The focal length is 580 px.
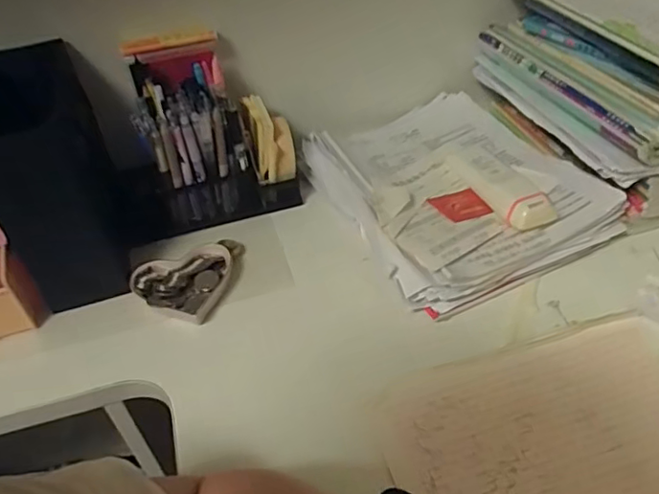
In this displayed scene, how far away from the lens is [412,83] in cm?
95.6

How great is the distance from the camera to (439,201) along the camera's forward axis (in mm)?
613

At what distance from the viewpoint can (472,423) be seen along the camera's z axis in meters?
0.460

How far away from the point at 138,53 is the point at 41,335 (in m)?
0.307

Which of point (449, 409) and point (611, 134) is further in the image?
point (611, 134)

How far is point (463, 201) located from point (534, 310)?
0.138m

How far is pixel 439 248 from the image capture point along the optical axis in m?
0.537

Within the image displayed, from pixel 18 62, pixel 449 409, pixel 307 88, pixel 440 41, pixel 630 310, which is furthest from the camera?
pixel 307 88

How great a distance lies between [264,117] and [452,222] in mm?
242

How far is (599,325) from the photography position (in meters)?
0.517

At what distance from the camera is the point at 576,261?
23.04 inches

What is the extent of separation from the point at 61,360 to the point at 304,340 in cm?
22.6

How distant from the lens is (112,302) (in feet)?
1.926

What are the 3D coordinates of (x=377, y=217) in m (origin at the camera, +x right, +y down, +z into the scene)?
(0.049, -0.029, 0.580)

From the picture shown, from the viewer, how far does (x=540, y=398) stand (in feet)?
1.555

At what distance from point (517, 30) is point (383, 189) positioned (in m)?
0.274

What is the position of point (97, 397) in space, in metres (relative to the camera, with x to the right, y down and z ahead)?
(-0.210, 0.136, 0.522)

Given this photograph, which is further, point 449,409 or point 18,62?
point 18,62

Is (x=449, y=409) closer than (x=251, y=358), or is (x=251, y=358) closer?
(x=449, y=409)

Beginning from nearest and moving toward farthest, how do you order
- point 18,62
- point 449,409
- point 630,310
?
point 449,409, point 630,310, point 18,62

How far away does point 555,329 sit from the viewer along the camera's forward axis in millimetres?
524

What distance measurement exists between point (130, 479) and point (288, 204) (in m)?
0.415

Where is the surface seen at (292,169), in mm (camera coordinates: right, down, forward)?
(-42, -88, 663)
